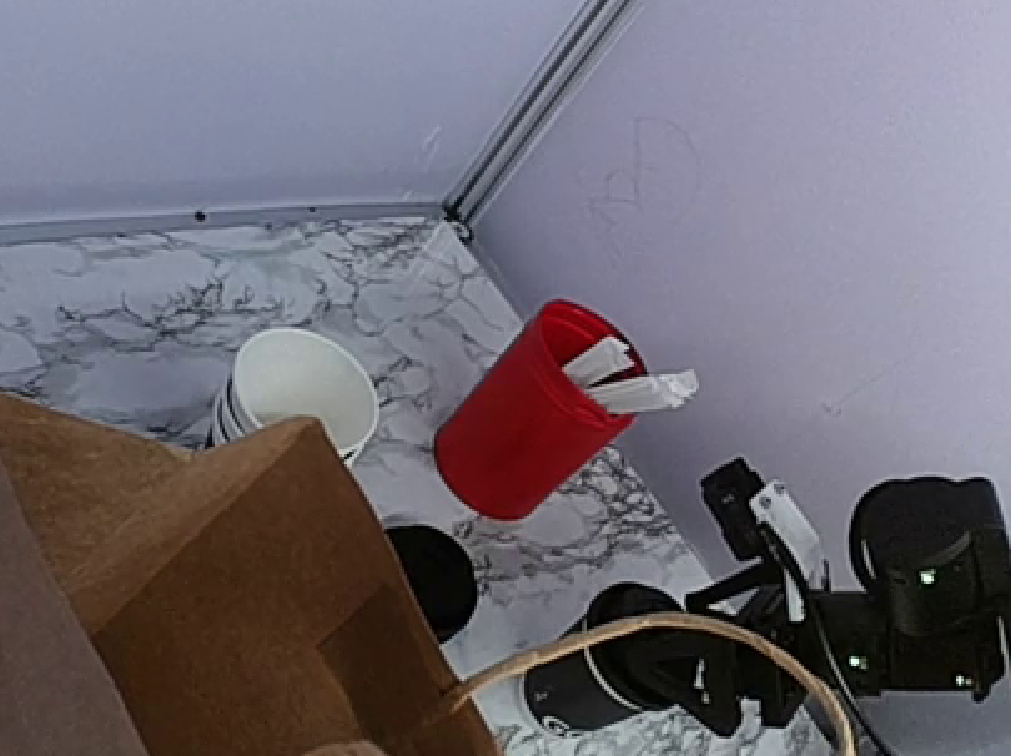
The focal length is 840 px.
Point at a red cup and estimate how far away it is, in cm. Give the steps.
Location: (525, 430)
Edge pixels: (493, 368), (585, 460)
Span in pixels = √((585 - 493)² + (460 - 368)²) = 130 px
Real span ≈ 9.7 cm
Distance from the camera = focal length · real span / span in pixels = 840 · 9.7 / 130 = 62.7 cm
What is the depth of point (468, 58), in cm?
79.7
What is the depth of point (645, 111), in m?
0.83
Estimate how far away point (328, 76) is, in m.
0.71
